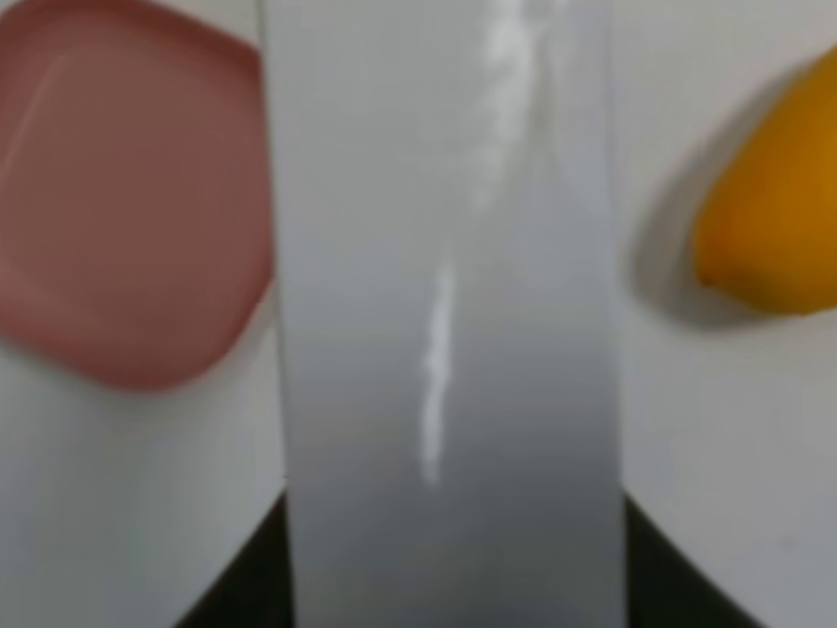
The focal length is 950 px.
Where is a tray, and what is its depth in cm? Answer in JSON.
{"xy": [89, 189], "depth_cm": 34.5}
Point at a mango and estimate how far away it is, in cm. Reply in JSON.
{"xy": [806, 189], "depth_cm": 27.2}
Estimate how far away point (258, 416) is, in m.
0.328
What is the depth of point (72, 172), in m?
0.346
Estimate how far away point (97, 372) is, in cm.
33.4
